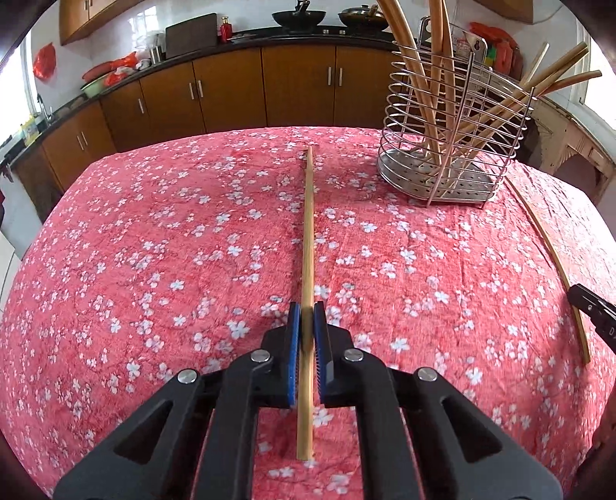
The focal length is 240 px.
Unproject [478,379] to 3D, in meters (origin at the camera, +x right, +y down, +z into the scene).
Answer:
(0.101, 0.076, 0.097)

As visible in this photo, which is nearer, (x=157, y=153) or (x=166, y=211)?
(x=166, y=211)

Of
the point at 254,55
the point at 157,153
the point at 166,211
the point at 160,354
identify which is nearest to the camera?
the point at 160,354

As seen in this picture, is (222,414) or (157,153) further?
(157,153)

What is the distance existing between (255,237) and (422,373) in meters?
0.136

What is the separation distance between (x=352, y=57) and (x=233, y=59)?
0.609m

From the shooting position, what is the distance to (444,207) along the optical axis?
18.9 centimetres

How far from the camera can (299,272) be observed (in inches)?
5.80

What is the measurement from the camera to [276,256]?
15.5cm

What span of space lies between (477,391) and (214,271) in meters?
0.182

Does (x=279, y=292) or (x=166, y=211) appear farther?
(x=166, y=211)

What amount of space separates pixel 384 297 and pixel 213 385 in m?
0.105

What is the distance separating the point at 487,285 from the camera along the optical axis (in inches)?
5.36

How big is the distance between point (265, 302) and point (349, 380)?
0.075m

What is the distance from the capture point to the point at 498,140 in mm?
807

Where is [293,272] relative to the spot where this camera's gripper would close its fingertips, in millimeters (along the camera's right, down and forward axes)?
(-8, -21, 16)

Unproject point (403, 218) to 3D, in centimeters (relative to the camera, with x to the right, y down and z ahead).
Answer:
(7.7, -2.5, 17.8)

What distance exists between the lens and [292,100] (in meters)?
1.104

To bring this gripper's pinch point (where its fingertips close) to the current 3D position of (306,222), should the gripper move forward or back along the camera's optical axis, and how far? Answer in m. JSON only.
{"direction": "forward", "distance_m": 0.038}

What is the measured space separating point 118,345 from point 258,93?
131.5 centimetres

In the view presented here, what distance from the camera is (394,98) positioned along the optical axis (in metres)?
1.066

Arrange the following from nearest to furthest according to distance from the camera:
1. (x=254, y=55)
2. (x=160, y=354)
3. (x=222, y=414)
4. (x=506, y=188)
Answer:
(x=222, y=414) < (x=160, y=354) < (x=506, y=188) < (x=254, y=55)

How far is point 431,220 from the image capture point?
0.583 feet

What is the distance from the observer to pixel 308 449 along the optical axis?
8.0cm

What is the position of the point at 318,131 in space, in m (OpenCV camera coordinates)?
(0.014, -0.152, 0.278)

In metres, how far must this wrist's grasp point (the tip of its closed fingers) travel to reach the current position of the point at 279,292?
0.020

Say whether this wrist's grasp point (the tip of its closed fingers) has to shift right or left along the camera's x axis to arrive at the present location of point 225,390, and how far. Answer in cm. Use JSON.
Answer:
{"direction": "left", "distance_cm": 2.4}
